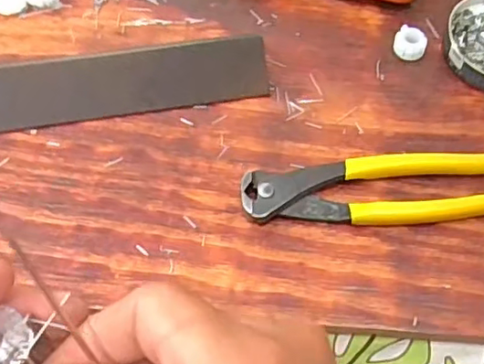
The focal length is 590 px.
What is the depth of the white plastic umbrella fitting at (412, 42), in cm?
40.1
